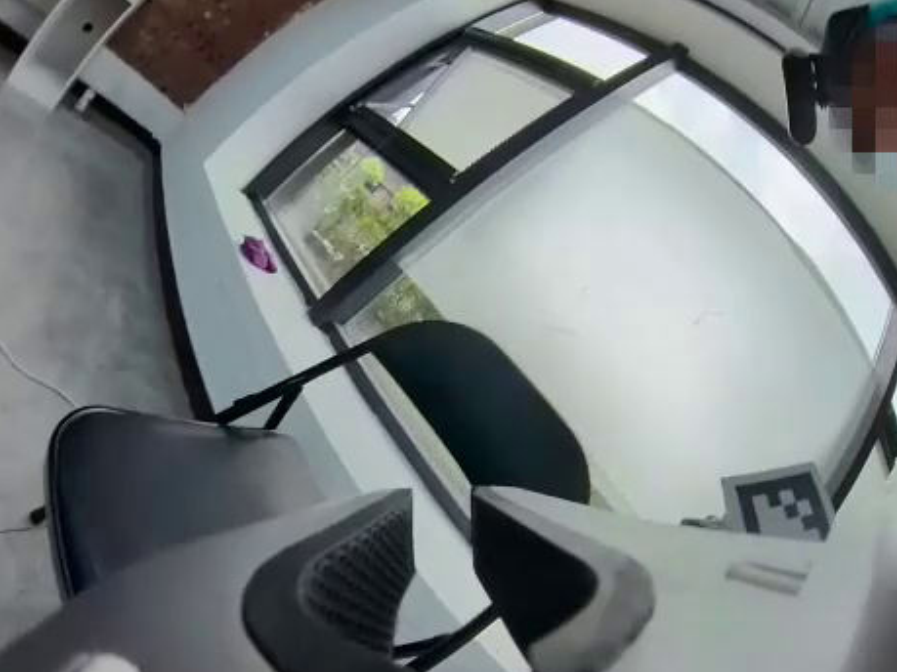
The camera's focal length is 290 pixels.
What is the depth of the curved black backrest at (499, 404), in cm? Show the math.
Actual size: about 16.4 cm
Endpoints: (447, 445), (529, 382)
Size in pixels = sqrt((529 - 447)^2 + (445 - 382)^2) = 103 px
Distance from the camera = focal length * actual size / size in pixels = 290 * 16.4 / 103 = 46.2 cm
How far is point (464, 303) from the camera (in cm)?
94.5
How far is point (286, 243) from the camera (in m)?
1.135
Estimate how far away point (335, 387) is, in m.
0.776
